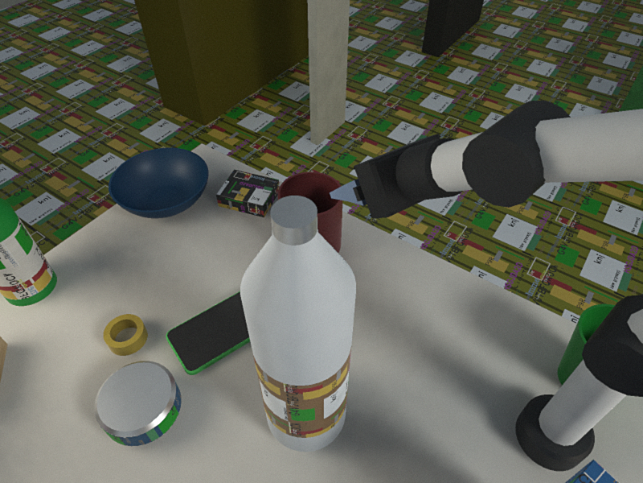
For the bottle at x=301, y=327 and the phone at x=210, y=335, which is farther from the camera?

phone

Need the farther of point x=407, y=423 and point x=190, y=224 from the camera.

point x=190, y=224

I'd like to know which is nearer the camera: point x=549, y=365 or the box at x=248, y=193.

point x=549, y=365

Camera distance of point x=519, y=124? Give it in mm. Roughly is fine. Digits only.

314

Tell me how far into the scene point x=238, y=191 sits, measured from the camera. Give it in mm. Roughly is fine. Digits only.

748

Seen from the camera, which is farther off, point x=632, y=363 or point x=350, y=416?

point x=350, y=416

